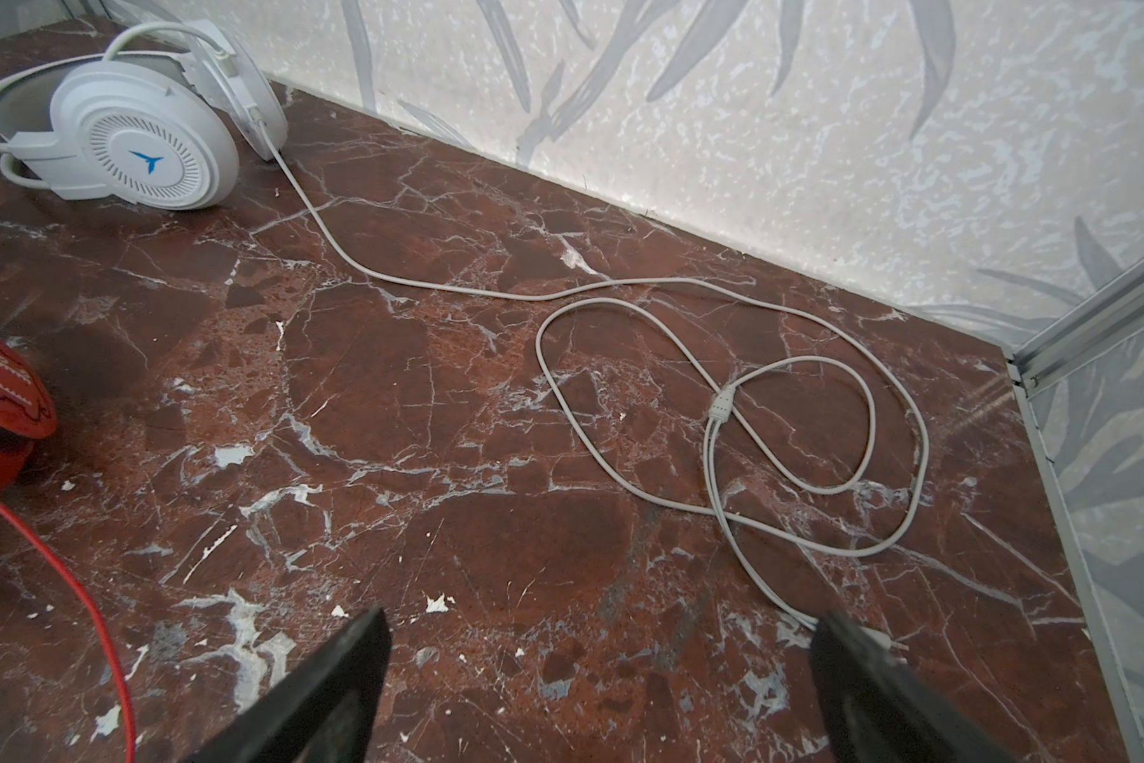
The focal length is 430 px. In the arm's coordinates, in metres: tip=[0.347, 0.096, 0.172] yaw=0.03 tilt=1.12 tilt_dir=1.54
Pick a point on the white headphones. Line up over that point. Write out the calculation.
White headphones: pixel (137, 141)
Going straight down, the gripper lands at: (547, 689)
Error right in the image ≈ -0.319 m
Error up in the image ≈ 0.305 m
Image right, in the arm's axes = (cos(yaw), sin(yaw)) = (cos(0.03), sin(0.03)) = (1.000, 0.030)
Image up, in the arm's axes = (-sin(yaw), cos(yaw)) = (-0.030, 1.000)
Move = error right · image right + error up · image up = -0.319 · (1.000, 0.030) + 0.305 · (-0.030, 1.000) = (-0.328, 0.295) m
Target = tip + move = (0.347, 0.096) + (-0.328, 0.295) = (0.019, 0.391) m
Distance to move = √((-0.328)² + 0.295²) = 0.441 m
Lined up already (within 0.02 m)? 0.441 ≥ 0.02, so no
